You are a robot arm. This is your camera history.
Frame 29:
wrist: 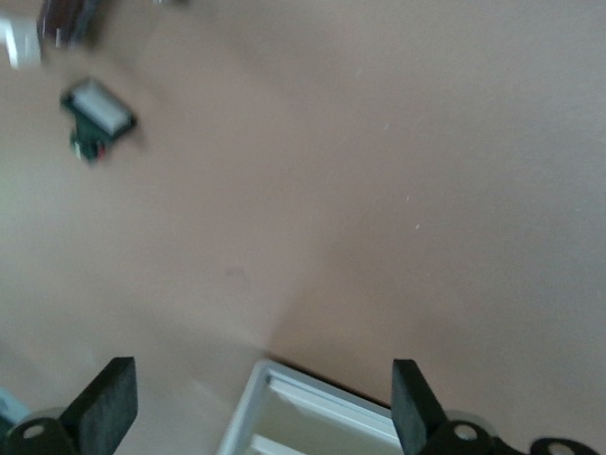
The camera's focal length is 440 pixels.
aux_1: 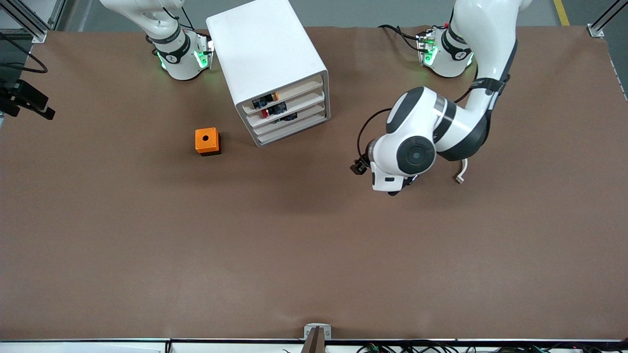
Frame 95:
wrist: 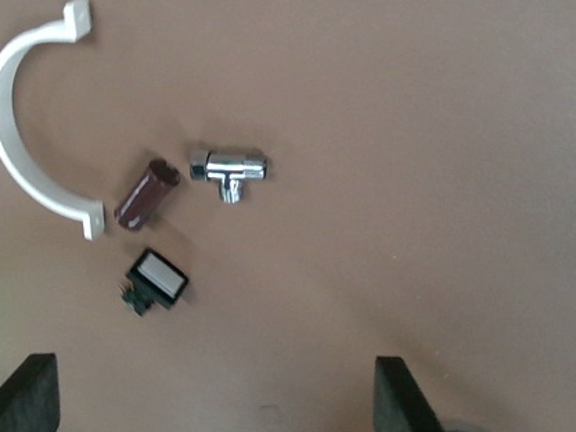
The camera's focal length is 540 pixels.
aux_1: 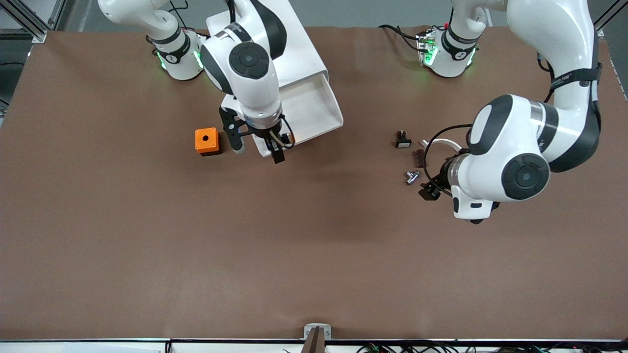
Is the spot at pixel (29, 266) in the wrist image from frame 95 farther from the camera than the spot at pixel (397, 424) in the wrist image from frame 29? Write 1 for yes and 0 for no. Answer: 1
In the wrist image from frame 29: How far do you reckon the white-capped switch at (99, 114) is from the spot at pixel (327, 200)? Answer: 18.9 cm
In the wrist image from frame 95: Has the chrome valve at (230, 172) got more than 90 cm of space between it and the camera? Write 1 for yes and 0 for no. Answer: 0
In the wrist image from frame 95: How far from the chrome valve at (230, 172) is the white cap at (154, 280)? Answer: 12.6 cm
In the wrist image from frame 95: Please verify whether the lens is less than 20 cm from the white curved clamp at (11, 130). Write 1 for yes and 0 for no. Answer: 0
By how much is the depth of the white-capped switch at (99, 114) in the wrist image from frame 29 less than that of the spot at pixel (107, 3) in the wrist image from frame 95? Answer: 5.8 cm
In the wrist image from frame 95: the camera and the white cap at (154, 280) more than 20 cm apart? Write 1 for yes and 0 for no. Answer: 1
